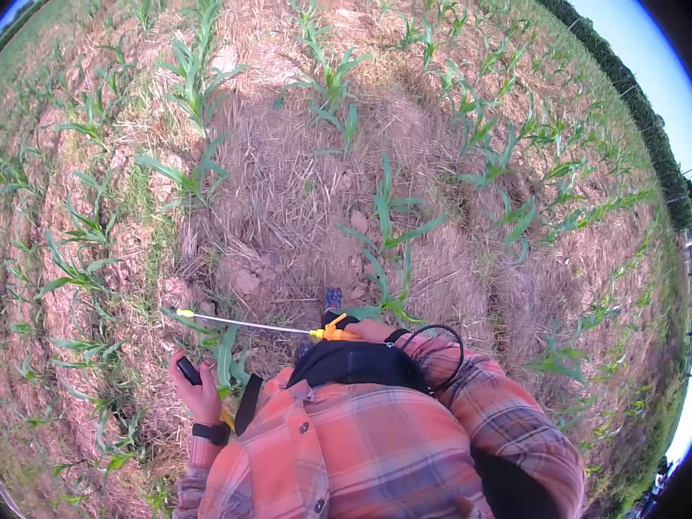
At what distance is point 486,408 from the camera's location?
0.228 meters

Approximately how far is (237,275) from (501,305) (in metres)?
1.321

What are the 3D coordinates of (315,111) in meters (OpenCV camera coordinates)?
(-0.156, -0.820, 1.298)

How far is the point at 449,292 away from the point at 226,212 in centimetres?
115.8

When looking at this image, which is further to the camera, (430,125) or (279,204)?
(430,125)

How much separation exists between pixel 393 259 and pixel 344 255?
24.5cm

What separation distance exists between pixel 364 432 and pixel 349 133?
4.171 feet

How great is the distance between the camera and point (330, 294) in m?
1.190

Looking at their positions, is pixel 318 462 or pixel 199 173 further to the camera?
pixel 199 173

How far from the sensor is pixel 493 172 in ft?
4.037

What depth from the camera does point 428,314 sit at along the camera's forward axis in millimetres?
1274

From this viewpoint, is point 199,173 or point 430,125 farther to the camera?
point 430,125

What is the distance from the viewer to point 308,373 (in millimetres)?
366

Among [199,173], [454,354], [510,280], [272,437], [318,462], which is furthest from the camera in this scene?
[510,280]

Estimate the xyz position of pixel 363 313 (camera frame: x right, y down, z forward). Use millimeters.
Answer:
(70, 208, 1019)

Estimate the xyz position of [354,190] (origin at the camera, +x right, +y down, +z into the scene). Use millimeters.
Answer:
(48, -364, 1368)

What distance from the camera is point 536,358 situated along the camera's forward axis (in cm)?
125.3

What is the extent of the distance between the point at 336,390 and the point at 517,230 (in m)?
1.338

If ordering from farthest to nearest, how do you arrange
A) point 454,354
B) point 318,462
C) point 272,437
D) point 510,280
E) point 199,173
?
1. point 510,280
2. point 199,173
3. point 454,354
4. point 272,437
5. point 318,462

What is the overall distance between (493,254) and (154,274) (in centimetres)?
178.1

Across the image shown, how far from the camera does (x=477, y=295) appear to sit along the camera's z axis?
1.271m

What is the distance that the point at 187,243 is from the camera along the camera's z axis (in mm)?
1055

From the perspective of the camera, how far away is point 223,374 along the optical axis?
738 millimetres
